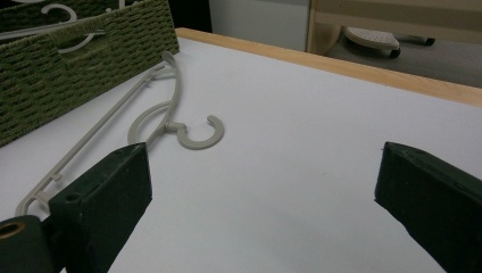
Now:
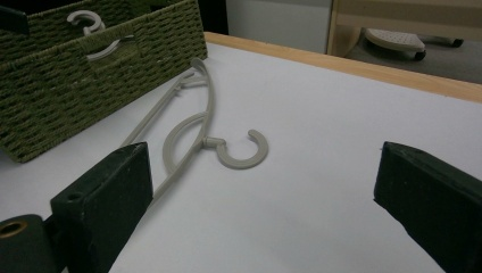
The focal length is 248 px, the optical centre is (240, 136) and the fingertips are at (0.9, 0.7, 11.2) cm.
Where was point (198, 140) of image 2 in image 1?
[161, 125]
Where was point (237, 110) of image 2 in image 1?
[200, 99]
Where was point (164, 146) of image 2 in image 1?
[129, 131]
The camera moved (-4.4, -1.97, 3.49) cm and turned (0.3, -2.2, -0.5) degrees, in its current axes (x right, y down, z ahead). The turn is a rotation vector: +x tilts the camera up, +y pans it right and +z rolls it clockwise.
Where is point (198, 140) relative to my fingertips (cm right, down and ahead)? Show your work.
Same point in image 1: (161, 125)
Lens distortion: small
Without the rotation = (161, 125) rotated by (-0.3, 2.2, 0.5) degrees = (171, 126)
Disparity in x = 171 - 198 = -27 px
Pixels from centre = 171 - 240 = -69 px
Depth = (focal length · move right - pixels from centre · move ahead) / disparity = (248 · (-4.4) - (-69) · 3.49) / (-27) = (-1091.2 - (-240.81)) / (-27) = -850.39 / (-27) = 31.5 cm
Right of the camera = (x - centre x) · depth / focal length = (198 - 240) · 31.5 / 248 = -5.3 cm
Down from the camera = (y - centre y) · depth / focal length = (140 - 136) · 31.5 / 248 = 0.5 cm
Offset = (right, down, depth) - fingertips = (-5.3, 0.5, 31.5) - (0.9, 0.7, 11.2) = (-6.2, -0.2, 20.3) cm
Between the fingers? no
